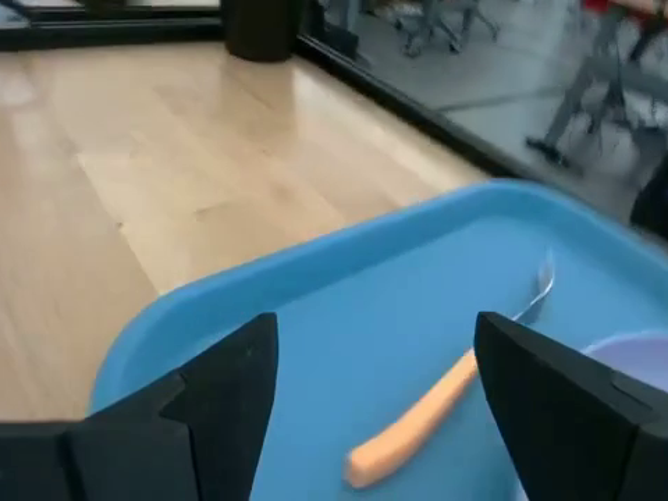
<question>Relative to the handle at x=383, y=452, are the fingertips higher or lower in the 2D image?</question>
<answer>The fingertips are higher in the 2D image.</answer>
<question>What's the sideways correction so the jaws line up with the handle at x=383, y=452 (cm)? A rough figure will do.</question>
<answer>Should be 1 cm right.</answer>
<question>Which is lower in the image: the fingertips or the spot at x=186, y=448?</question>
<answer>The spot at x=186, y=448 is lower in the image.</answer>
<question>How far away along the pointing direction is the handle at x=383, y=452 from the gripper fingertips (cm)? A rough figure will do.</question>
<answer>I'd say 4 cm.</answer>
